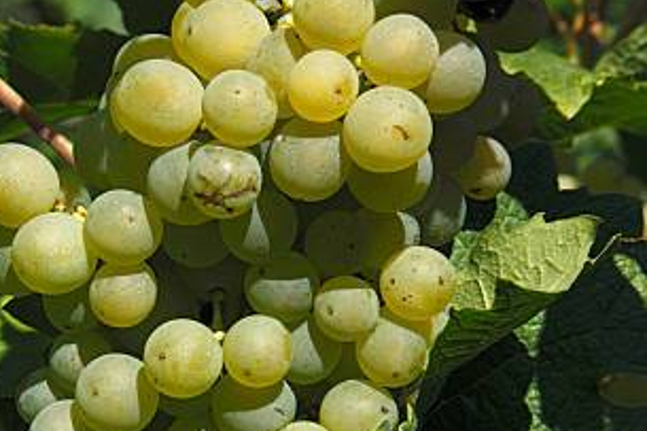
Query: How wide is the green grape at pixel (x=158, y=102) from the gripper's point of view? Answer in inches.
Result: The estimated width of the green grape at pixel (x=158, y=102) is 0.6 in.
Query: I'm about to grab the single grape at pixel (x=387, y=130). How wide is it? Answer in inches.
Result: The breadth of the single grape at pixel (x=387, y=130) is about 0.6 in.
